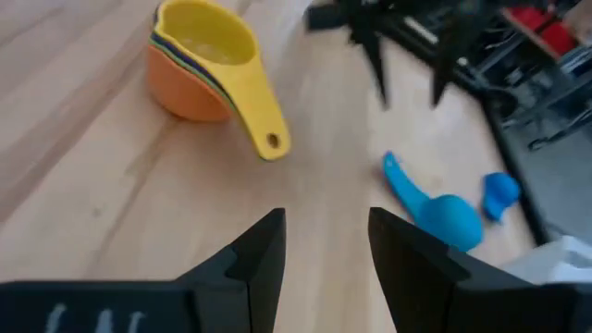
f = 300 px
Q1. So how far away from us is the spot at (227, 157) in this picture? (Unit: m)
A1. It's 0.241 m away.

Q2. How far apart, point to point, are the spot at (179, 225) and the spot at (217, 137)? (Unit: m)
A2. Roughly 0.082 m in a straight line.

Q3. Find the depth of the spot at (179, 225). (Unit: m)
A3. Roughly 0.194 m.

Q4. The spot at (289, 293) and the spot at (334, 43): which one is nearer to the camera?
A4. The spot at (289, 293) is in front.

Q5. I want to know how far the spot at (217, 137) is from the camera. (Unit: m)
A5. Depth: 0.246 m.

